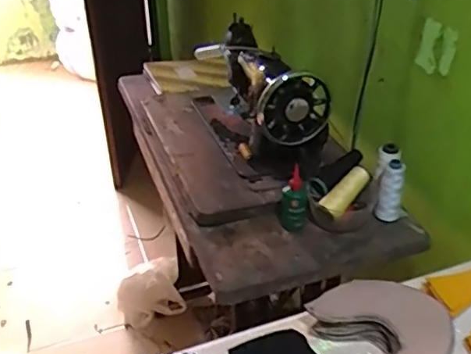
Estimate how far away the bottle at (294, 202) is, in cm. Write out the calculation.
Edges: (297, 164), (290, 231)
True span ≈ 11.6 cm
Span in pixels = √((297 - 290)² + (231 - 164)²) = 67 px
Focal length ≈ 550 px
Distance from the camera = focal length × true span / span in pixels = 550 × 11.6 / 67 = 95.2 cm
